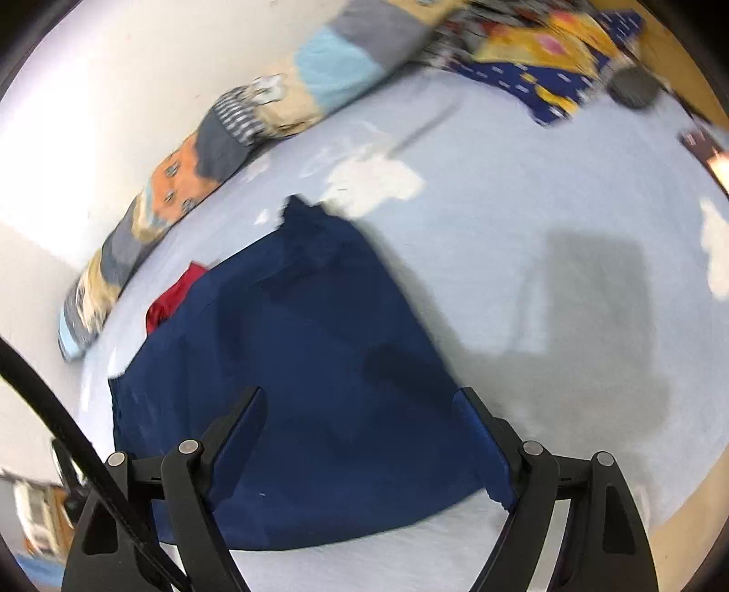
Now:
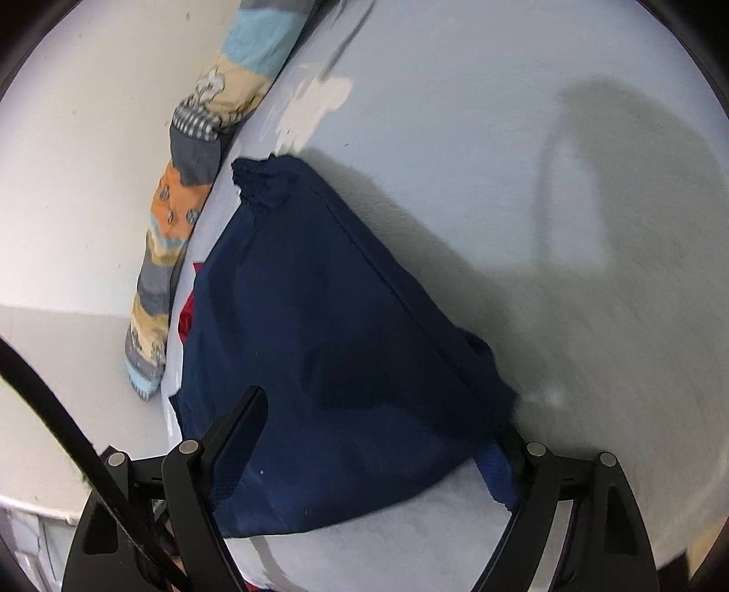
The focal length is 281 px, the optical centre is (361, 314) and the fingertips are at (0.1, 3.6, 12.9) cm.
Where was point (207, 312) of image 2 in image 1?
[206, 323]
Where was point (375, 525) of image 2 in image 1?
[361, 548]
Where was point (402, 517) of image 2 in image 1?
[388, 540]
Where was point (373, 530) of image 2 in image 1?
[357, 550]
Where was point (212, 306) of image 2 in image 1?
[216, 321]
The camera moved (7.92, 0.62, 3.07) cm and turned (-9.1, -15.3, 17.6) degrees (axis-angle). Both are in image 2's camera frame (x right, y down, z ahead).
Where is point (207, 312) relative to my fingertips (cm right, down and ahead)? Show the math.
Match in image 1: (206, 323)
Lens distortion: large, but it has little effect on this depth
Without the rotation = (206, 323) rotated by (9.1, 15.3, -17.6) degrees = (295, 311)
Disparity in x = 295 − 207 = 88 px
Pixels from centre = 295 − 361 = -66 px
Depth = (focal length × move right − pixels from centre × move ahead) / disparity = (281 × 7.92 − (-66) × 3.07) / 88 = (2225.52 − (-202.62)) / 88 = 2428.14 / 88 = 27.6 cm
Right of the camera ≈ -16.9 cm
Down from the camera ≈ -0.2 cm
From the fingertips = (right, down, depth) − fingertips = (-16.9, -0.2, 27.6) − (0.1, 3.6, 12.9) = (-17.0, -3.8, 14.7) cm
Between the fingers? no
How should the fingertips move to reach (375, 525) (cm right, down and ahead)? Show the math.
Match in image 1: (361, 548)
Lens distortion: too large to triangulate
Depth by eye ≈ 12.7 cm
Right of the camera ≈ 0.8 cm
Down from the camera ≈ 12.0 cm
From the fingertips = (right, down, depth) − fingertips = (0.8, 12.0, 12.7) − (0.1, 3.6, 12.9) = (0.7, 8.4, -0.2) cm
Between the fingers? no
